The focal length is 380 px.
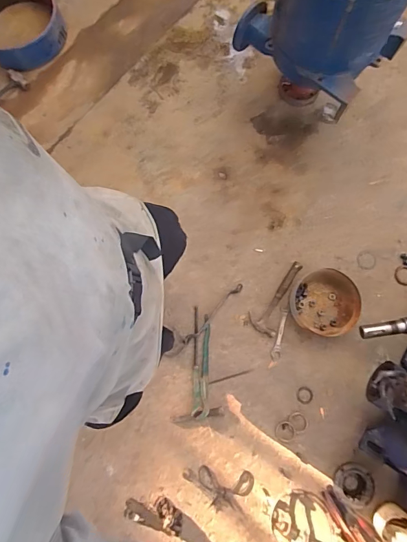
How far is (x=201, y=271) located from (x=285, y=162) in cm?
59.8

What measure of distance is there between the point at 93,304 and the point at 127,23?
179.9 centimetres

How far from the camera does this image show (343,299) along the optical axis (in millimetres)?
1477

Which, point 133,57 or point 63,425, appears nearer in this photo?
point 63,425

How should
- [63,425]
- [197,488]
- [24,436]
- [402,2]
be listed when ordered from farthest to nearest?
[197,488] > [402,2] > [63,425] > [24,436]

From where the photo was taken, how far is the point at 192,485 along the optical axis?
145.4cm

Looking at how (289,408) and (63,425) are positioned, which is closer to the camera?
(63,425)

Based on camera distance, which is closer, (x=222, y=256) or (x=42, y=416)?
(x=42, y=416)

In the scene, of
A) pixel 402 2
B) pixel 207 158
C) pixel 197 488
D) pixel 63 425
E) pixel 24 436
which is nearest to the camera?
pixel 24 436

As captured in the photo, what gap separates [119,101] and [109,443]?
1.414m

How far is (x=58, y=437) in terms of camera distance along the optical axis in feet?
0.964

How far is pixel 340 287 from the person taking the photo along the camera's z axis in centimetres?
147.6

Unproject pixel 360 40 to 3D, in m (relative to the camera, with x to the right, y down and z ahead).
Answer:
(0.482, -0.709, 1.079)

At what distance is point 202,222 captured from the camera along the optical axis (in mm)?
1564

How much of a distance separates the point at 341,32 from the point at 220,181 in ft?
2.344

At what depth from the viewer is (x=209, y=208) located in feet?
5.173

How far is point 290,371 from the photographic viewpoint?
4.880 feet

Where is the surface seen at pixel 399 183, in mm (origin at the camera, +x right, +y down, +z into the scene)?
(841, -381, 1566)

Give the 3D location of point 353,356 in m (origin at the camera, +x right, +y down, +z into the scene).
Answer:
(0.567, 0.317, 1.445)

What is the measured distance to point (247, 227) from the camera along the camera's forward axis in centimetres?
155.4

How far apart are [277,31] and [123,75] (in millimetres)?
757

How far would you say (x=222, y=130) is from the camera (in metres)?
1.616

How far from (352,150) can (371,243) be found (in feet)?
1.384
